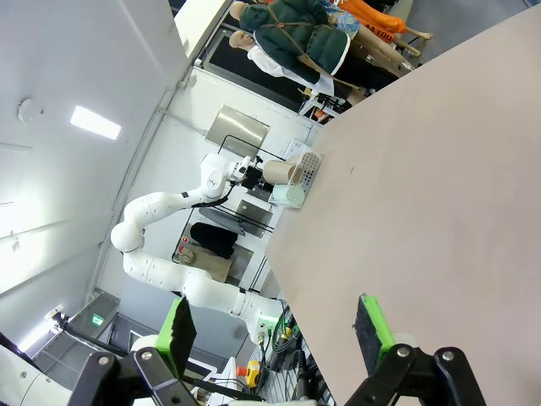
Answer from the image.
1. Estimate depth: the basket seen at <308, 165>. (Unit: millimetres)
Depth: 1015 mm.
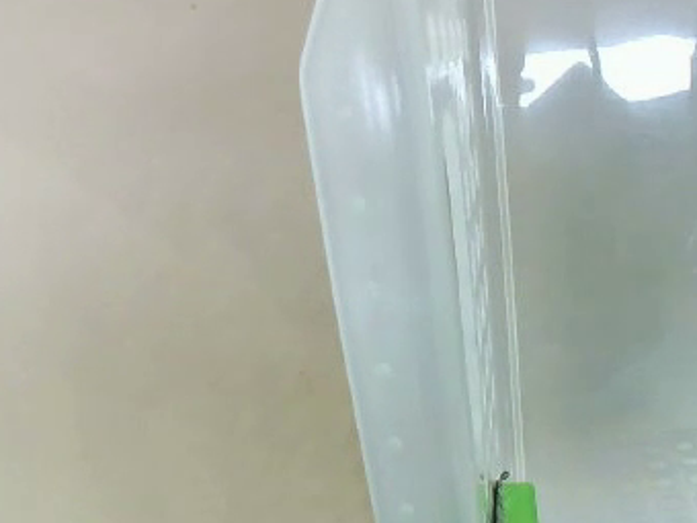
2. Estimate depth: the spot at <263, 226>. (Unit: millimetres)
Depth: 184 mm.
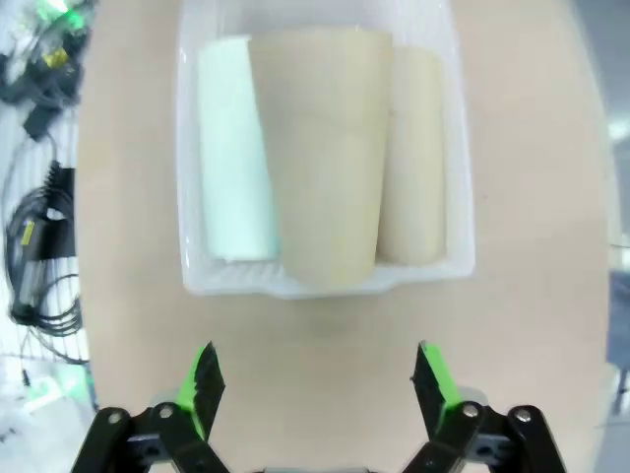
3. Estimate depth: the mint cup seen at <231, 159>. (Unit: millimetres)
Depth: 233 mm.
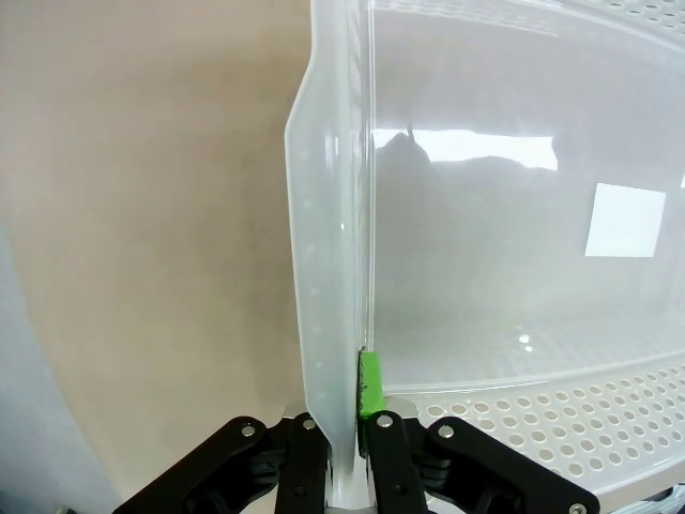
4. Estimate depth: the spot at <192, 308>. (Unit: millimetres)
Depth: 175 mm.
